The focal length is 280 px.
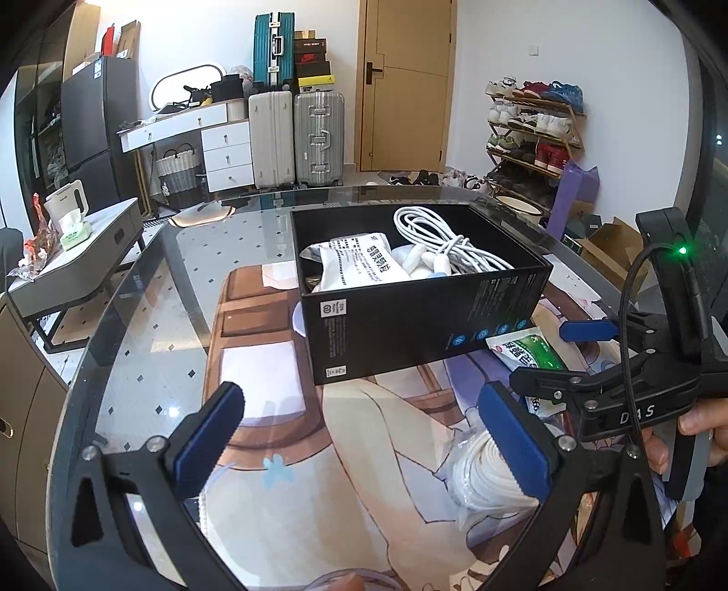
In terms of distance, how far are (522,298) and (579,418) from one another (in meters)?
0.10

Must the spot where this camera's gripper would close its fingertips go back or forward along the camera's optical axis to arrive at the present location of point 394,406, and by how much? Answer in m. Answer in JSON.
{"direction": "forward", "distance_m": 0.037}

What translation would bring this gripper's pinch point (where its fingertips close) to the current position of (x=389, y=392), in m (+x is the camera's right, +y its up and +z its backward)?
(0.018, -0.024, -0.046)

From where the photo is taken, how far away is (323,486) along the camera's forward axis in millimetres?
125

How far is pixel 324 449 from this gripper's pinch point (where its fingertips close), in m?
0.05

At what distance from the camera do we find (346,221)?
232 millimetres

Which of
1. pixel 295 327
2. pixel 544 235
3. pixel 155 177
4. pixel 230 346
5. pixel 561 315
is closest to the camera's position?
pixel 230 346

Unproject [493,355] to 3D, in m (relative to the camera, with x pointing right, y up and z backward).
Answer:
(0.104, -0.042, -0.202)

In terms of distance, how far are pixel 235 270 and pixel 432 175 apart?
6.576ft

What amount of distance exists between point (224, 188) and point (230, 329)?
1943 mm

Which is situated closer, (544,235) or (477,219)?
(477,219)

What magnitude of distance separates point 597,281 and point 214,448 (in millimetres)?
478

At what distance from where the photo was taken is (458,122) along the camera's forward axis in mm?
2122

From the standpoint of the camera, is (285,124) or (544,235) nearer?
(544,235)

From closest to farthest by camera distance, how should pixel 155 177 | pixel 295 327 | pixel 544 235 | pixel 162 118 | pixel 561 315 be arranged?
pixel 295 327
pixel 561 315
pixel 544 235
pixel 162 118
pixel 155 177

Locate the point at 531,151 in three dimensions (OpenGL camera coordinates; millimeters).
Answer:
(1045, 937, -1315)

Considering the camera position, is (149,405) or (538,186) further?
(538,186)

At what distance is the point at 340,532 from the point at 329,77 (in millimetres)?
2188

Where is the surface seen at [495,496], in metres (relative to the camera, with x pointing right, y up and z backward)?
(0.065, -0.095, -0.102)

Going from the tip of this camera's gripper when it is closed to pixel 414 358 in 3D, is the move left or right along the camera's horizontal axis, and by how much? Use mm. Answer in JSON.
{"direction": "right", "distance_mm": 35}

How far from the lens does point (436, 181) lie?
1.91 meters

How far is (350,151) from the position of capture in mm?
2233

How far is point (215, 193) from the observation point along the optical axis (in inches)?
68.78

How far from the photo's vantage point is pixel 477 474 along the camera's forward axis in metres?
0.11

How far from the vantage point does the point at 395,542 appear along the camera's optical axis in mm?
101

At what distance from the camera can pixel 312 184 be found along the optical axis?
1865 millimetres

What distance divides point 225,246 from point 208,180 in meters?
1.78
